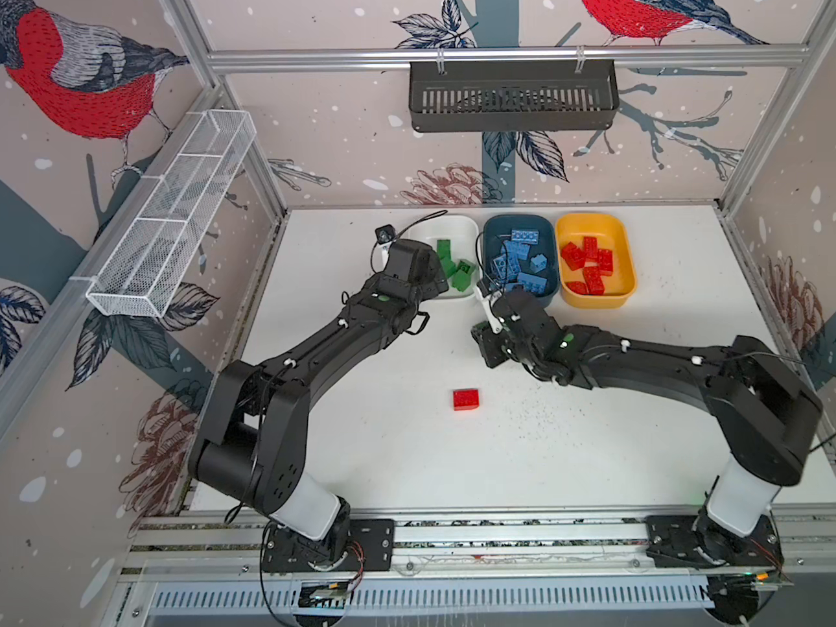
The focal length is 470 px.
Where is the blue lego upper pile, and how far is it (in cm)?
(532, 237), 115.0 cm
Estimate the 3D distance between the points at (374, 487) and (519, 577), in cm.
27.7
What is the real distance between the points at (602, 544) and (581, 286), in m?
0.50
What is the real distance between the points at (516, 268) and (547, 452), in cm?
39.6
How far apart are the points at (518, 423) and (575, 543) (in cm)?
20.5
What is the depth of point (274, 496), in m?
0.45
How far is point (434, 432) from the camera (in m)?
0.87
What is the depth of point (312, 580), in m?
0.73
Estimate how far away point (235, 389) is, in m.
0.46
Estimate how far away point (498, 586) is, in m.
0.71
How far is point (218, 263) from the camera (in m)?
1.02
